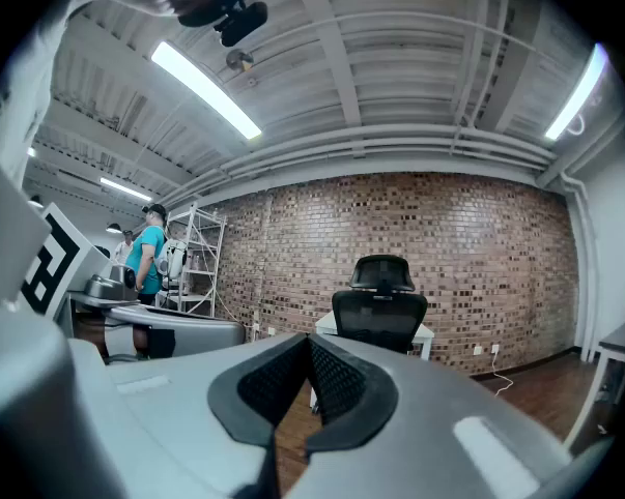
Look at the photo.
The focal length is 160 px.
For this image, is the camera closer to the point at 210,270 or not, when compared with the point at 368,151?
No
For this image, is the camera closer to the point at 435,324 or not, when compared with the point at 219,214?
Yes
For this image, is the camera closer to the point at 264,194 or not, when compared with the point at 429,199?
No
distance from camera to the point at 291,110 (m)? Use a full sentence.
Relative to the camera, the point at 291,110 sits at a depth of 1.47 m.
